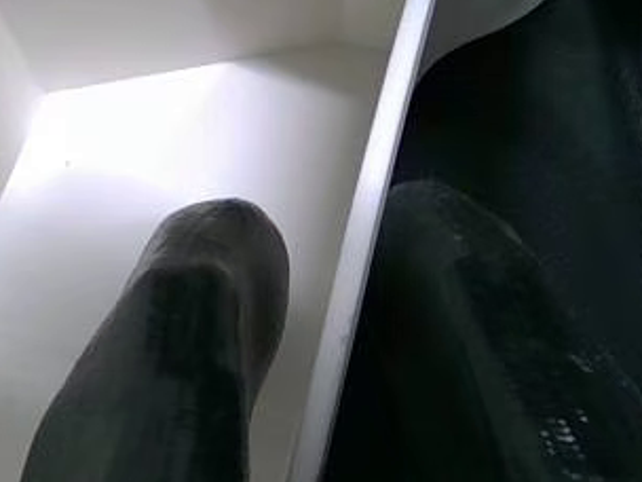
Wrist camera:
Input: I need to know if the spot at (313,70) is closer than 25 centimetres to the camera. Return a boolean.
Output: true
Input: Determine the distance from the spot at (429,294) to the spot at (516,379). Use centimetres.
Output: about 1.3 centimetres
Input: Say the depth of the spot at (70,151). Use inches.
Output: about 5.8 inches
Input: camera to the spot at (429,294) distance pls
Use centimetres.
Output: about 7.6 centimetres
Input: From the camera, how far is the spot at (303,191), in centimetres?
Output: about 14.1 centimetres
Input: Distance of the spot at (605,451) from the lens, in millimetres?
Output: about 61 millimetres
